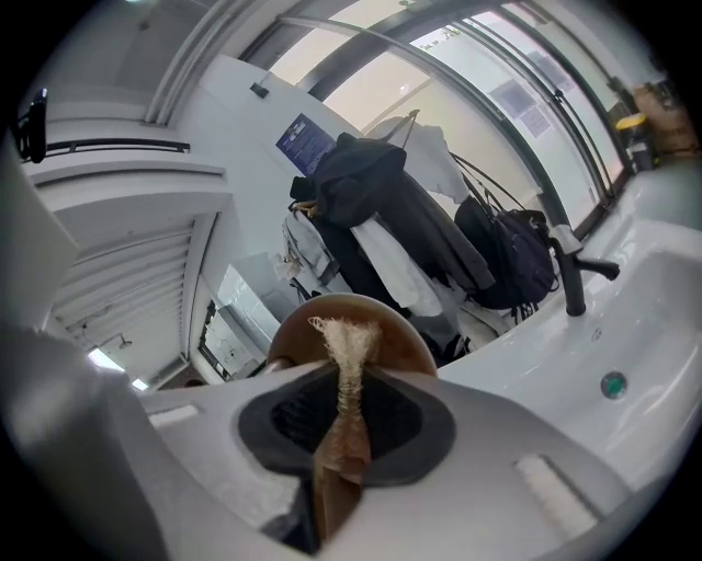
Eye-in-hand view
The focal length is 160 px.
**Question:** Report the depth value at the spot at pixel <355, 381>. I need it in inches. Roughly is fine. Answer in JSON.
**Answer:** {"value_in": 4}

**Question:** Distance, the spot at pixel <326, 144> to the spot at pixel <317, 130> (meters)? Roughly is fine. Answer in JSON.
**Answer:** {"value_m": 0.13}

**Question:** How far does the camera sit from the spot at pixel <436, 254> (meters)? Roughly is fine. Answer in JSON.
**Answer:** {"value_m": 0.62}

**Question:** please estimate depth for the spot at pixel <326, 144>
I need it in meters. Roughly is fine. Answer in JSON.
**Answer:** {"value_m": 0.88}

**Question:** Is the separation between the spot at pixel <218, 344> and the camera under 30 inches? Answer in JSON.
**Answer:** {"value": false}

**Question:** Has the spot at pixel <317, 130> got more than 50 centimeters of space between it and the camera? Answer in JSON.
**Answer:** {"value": true}

